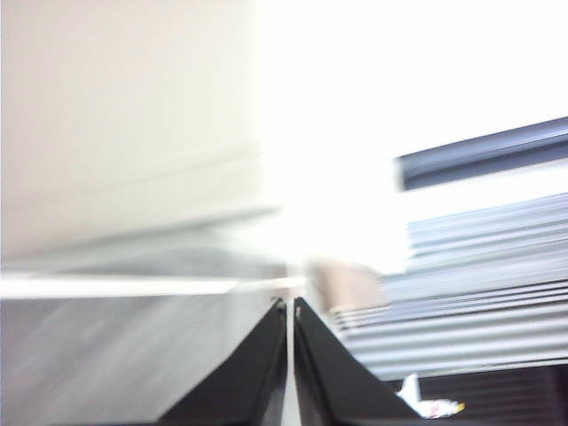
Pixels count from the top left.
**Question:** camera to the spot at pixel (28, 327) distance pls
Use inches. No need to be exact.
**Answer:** Its depth is about 10 inches.

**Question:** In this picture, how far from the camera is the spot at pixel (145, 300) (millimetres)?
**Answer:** Maybe 348 millimetres.

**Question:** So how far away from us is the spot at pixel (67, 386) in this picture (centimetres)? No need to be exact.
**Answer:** 26 centimetres or so.

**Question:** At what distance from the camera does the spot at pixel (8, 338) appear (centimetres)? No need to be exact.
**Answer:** It's roughly 23 centimetres from the lens.

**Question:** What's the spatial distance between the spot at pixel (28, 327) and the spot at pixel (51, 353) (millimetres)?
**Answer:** My estimate is 23 millimetres.

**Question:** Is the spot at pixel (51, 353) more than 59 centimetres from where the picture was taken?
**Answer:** no

